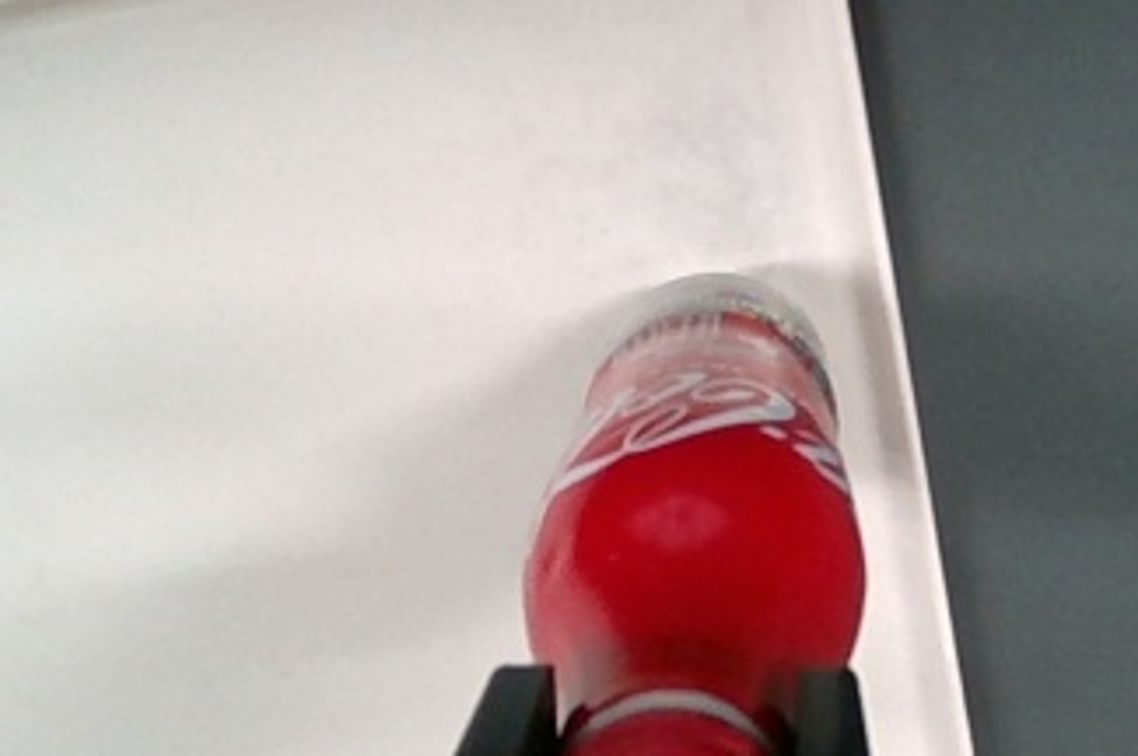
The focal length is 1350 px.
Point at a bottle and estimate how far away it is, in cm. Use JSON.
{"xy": [698, 558], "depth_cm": 17.1}
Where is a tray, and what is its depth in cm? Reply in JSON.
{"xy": [106, 341], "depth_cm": 32.9}
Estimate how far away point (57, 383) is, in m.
0.331
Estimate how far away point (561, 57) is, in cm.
31.4
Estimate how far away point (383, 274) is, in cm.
32.4
